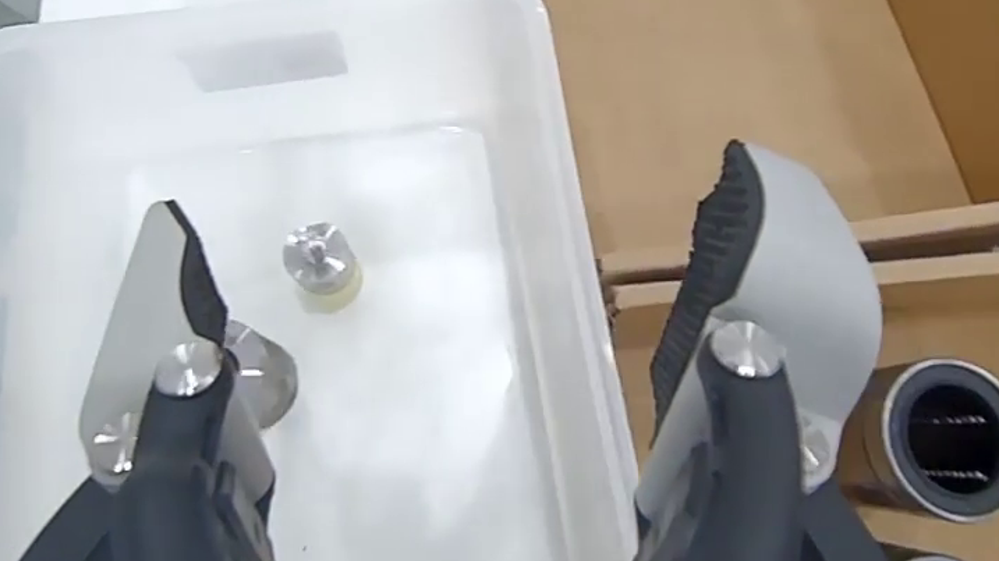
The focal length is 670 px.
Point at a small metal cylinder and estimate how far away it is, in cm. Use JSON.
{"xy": [934, 436], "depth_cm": 22.7}
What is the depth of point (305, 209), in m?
0.304
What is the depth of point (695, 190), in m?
0.308
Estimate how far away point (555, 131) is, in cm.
21.2
